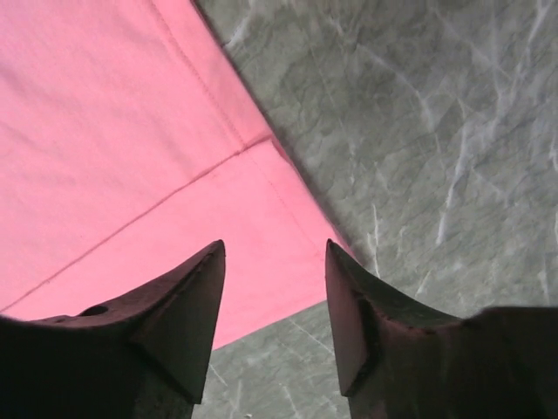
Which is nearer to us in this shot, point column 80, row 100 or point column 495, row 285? Point column 80, row 100.
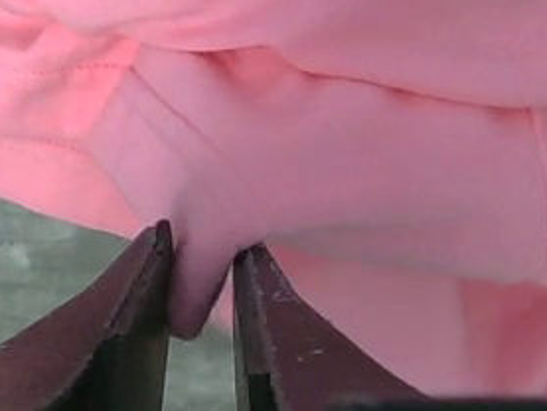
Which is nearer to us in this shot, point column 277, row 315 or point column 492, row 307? Point column 277, row 315.
